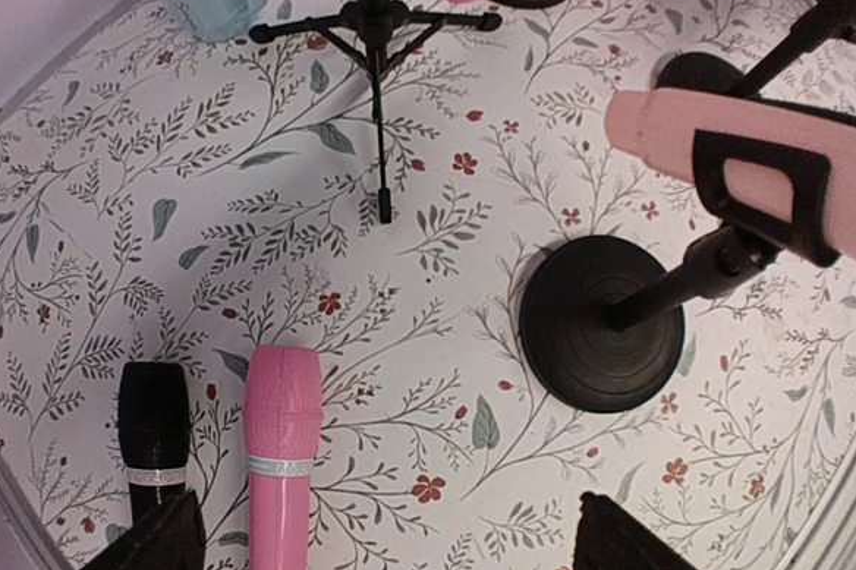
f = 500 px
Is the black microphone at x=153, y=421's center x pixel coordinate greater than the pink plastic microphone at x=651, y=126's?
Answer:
no
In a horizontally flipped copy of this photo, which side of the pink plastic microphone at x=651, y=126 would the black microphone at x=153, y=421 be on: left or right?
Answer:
right
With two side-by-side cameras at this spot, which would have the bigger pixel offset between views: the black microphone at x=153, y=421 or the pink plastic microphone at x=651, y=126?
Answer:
the pink plastic microphone
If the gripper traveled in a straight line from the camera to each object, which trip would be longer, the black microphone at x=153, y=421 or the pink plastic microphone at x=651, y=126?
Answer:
the black microphone
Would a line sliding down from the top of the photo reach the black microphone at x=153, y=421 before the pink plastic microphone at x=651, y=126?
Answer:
no
